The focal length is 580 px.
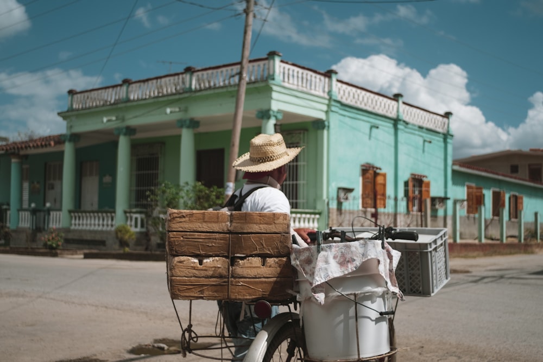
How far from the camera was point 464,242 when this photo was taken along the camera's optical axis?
61.5ft

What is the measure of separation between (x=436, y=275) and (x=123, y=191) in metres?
16.6

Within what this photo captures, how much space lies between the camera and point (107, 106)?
19656 millimetres

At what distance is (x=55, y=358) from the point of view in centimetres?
512

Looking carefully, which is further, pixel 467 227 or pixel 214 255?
pixel 467 227

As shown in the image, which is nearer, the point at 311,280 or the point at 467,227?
the point at 311,280

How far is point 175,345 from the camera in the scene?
18.8 ft

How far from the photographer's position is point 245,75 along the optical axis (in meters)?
12.9

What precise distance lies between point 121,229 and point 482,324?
13577mm

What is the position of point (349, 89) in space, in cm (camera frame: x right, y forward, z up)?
(240, 1798, 281)

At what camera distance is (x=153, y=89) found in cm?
1845

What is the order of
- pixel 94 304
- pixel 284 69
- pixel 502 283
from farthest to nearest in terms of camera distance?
pixel 284 69, pixel 502 283, pixel 94 304

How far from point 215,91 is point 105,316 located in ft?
34.2

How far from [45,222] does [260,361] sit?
20.8 m

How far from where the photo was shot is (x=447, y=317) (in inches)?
280

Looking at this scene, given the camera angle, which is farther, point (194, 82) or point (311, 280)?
point (194, 82)

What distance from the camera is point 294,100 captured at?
53.3ft

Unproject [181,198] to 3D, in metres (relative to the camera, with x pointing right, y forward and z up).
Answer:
(-2.58, 16.81, -0.50)

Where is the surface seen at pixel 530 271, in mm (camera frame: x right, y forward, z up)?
(5937, 13414, -2068)

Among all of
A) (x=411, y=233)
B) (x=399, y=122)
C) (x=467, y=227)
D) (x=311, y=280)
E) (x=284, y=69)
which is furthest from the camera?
(x=467, y=227)

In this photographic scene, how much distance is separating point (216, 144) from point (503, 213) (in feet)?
33.0

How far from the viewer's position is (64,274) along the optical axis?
39.6 feet

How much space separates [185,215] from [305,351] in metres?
0.94
